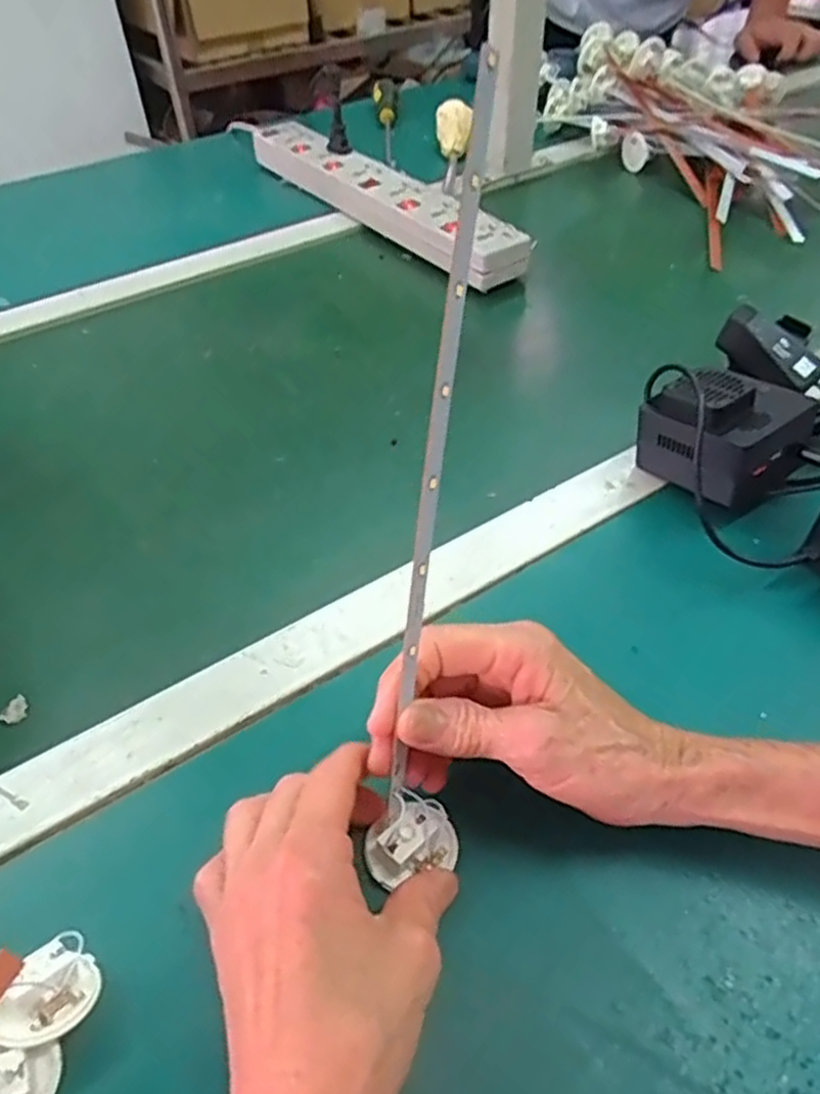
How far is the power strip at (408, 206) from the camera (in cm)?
74.2
